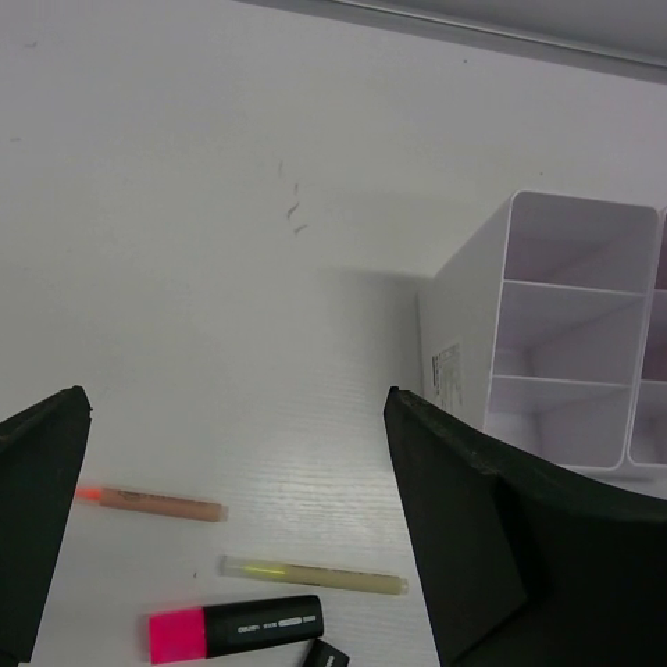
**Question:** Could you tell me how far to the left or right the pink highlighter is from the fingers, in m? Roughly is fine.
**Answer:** 0.03 m to the left

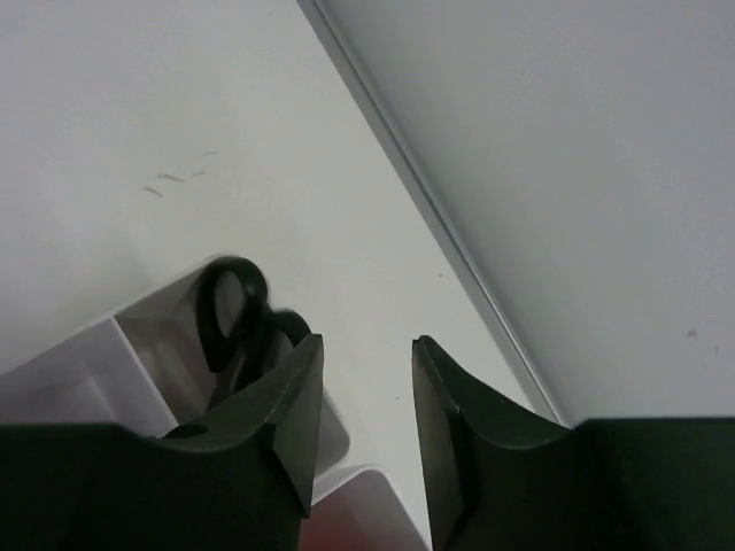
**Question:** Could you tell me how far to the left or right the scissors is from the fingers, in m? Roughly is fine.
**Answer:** 0.05 m to the left

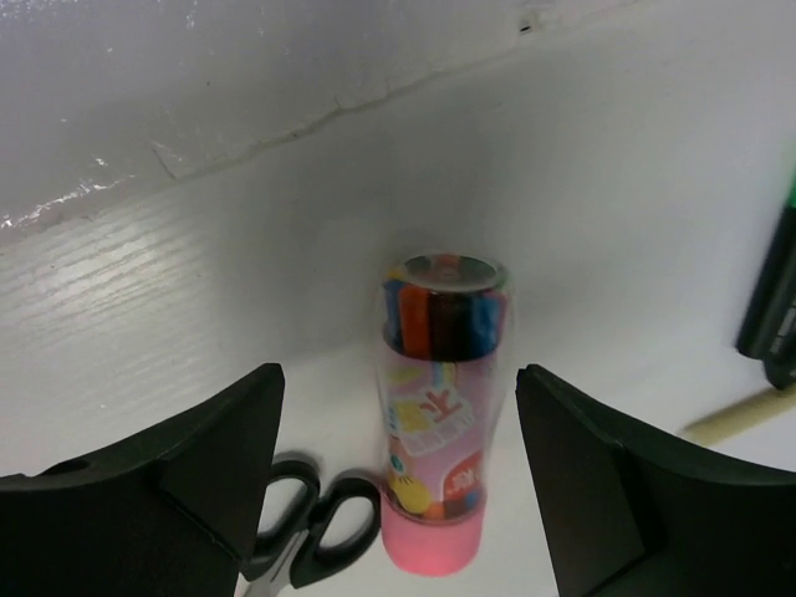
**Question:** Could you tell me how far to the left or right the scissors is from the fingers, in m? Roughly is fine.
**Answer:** 0.05 m to the left

